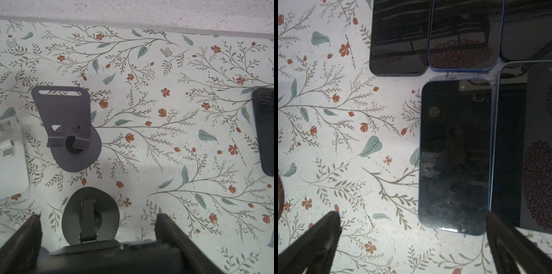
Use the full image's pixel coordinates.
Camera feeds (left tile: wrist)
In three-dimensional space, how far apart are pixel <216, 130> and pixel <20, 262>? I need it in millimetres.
Close to 300mm.
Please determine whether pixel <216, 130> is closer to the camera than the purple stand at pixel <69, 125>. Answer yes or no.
no
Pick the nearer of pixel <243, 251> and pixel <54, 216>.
The nearer one is pixel <54, 216>.
